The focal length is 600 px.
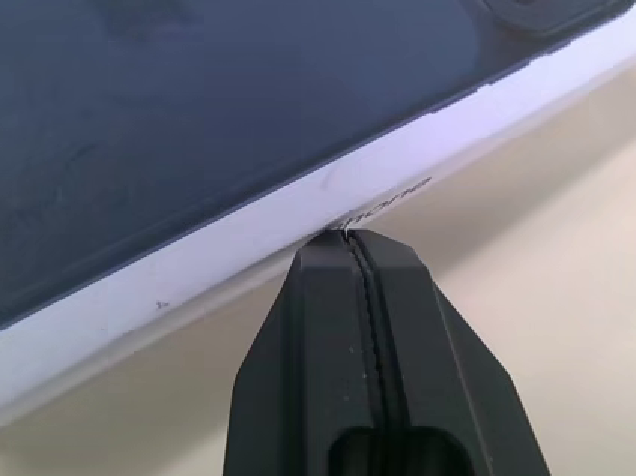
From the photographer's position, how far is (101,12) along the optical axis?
0.296ft

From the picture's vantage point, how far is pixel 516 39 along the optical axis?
105mm

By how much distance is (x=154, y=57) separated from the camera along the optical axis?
91mm

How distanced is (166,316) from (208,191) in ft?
0.063

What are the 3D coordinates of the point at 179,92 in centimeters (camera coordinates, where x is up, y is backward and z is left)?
(2.3, -9.1, 2.2)

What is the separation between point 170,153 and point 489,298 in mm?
79

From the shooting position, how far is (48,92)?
0.087 metres

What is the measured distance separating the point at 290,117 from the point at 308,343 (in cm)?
4.1

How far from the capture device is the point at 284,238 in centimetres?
8.8

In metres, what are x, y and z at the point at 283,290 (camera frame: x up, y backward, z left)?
(-0.007, -0.078, 0.005)

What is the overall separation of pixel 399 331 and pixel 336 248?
0.79 inches

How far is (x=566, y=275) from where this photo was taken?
0.452ft

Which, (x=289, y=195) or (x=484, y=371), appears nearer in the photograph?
(x=484, y=371)

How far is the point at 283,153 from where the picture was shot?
3.60 inches

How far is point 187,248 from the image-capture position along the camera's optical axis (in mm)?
85

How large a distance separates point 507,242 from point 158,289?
8.6cm

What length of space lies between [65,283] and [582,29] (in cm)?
9.9

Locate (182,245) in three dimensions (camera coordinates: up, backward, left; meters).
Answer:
(-0.001, -0.085, 0.020)

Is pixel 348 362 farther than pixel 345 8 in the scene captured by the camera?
No

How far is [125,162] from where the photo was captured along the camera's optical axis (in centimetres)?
8.7
